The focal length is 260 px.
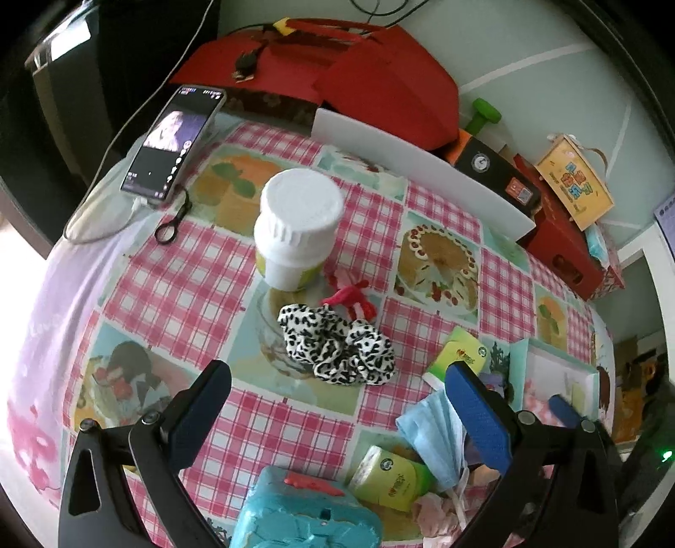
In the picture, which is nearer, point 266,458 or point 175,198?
point 266,458

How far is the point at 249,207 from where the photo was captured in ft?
0.82

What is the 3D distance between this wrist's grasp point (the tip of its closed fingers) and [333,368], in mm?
69

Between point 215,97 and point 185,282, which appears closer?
point 185,282

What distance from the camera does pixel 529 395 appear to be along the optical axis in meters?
0.23

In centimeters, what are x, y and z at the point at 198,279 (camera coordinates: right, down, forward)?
(-12.3, -1.0, 20.8)

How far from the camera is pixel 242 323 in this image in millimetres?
206

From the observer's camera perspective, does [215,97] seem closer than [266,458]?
No

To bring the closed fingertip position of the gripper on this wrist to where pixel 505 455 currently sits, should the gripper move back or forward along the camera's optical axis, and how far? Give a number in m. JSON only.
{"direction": "back", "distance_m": 0.076}

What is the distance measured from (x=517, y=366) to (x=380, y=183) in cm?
28.1

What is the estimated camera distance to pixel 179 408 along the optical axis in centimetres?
6.8

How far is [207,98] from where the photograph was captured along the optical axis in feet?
0.73

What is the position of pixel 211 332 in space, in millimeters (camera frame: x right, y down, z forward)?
(-104, 35, 196)

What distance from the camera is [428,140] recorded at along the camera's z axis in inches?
12.08

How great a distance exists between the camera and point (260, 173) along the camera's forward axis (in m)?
0.27

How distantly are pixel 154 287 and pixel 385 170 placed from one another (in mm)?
308

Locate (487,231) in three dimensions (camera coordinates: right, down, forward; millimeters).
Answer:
(225, -87, 331)

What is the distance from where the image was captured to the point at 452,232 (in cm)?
30.9

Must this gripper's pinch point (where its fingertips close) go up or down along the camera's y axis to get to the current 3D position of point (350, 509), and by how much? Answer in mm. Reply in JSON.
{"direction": "down", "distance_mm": 87}

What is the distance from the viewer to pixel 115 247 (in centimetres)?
19.0

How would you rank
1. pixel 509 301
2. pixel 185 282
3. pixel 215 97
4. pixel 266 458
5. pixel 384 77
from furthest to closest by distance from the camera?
pixel 509 301
pixel 384 77
pixel 215 97
pixel 185 282
pixel 266 458

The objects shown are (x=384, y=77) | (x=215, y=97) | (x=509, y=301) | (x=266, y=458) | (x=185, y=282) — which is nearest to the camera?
(x=266, y=458)

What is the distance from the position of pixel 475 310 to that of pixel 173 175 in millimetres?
374

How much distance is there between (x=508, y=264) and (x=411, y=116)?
0.830 feet

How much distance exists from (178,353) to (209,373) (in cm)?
12.1

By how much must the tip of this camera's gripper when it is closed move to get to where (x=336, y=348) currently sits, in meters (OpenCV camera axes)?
(0.001, 0.009, 0.061)

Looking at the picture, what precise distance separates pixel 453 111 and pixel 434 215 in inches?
8.08
